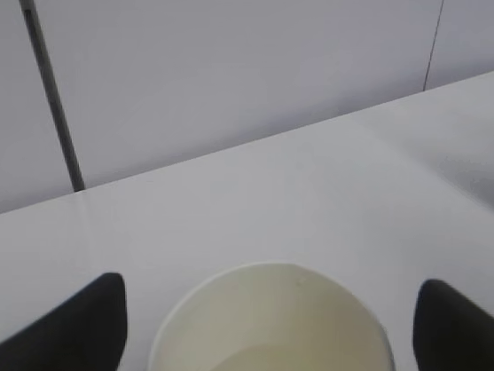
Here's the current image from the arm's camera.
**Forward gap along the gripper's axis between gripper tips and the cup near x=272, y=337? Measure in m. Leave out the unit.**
0.03

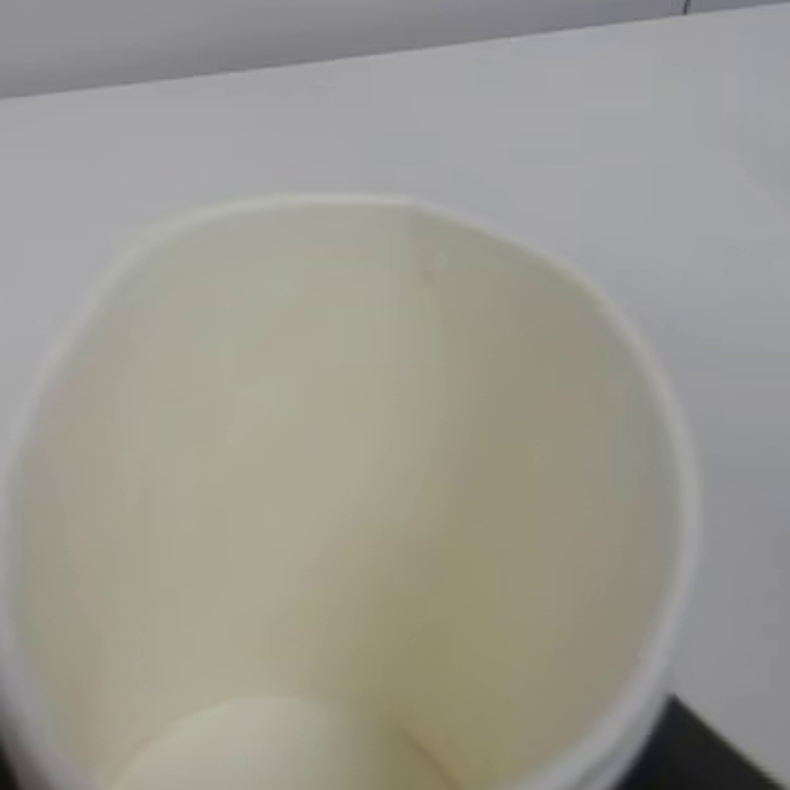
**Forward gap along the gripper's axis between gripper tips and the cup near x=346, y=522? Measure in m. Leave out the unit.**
0.03

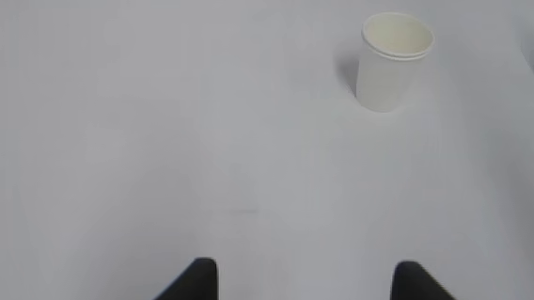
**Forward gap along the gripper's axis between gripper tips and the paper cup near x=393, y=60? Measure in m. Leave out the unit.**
0.34

